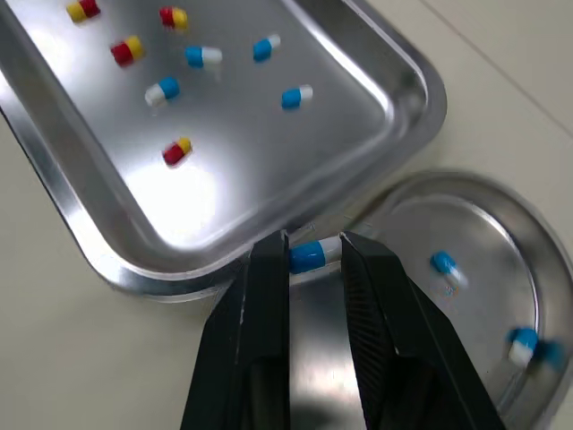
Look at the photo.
(1) Q: distance between the point at (442, 16) and the blue-white capsule at pixel (314, 253) in centimetres?
Solution: 26
(2) Is the point at (534, 238) out past 40cm from the camera?
Solution: no
(3) the point at (409, 165) vs the blue-white capsule at pixel (314, 253), which is further away
Solution: point at (409, 165)
(4) Is it the case that the point at (265, 305) lies farther from the camera than the point at (442, 16)?
Solution: no
(5) Could you estimate how far the point at (55, 46) is from the camera in centimetres?
Solution: 22
(6) Determine whether the point at (345, 146) is positioned at a distance of less than 52cm from the camera.
Solution: yes
(7) How far away does the point at (541, 78) sit from the point where this was shot in centimetres?
Solution: 25
